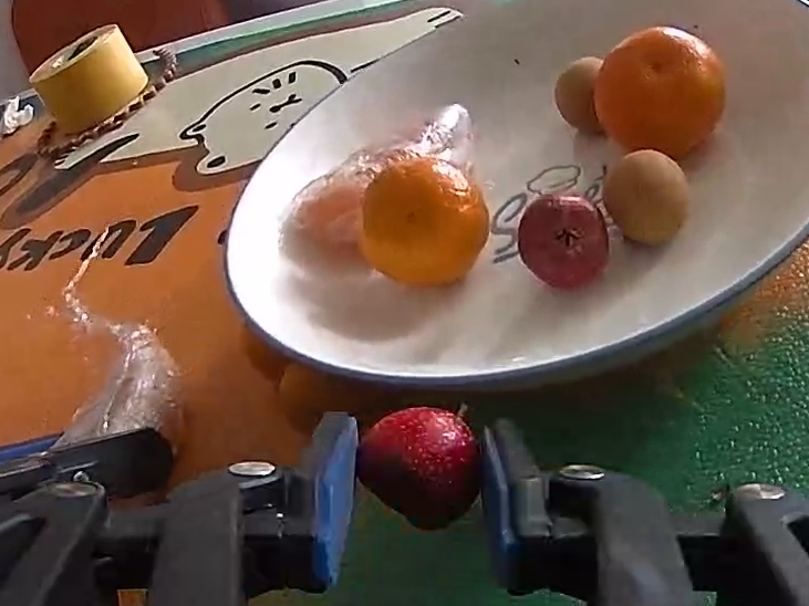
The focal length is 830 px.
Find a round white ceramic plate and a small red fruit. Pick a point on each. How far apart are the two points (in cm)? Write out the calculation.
Round white ceramic plate: pixel (785, 149), depth ~ 22.2 cm
Small red fruit: pixel (563, 239), depth ~ 22.3 cm
Gap in the image plane ~ 7.1 cm
Depth gap = 22.3 - 22.2 = 0.1 cm
Total distance = sqrt(gap in the image plane**2 + depth gap**2) = sqrt(7.1**2 + 0.1**2) = 7.1 cm
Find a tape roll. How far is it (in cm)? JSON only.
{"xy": [96, 74], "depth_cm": 55.3}
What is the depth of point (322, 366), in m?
0.195
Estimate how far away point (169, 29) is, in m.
1.102
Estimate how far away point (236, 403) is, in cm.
25.9
